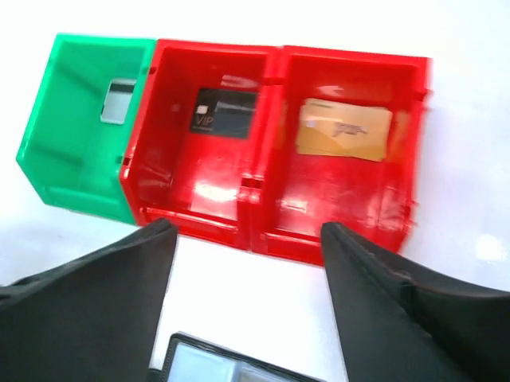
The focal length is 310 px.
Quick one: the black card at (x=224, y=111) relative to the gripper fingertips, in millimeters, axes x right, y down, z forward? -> -30, -105, 202
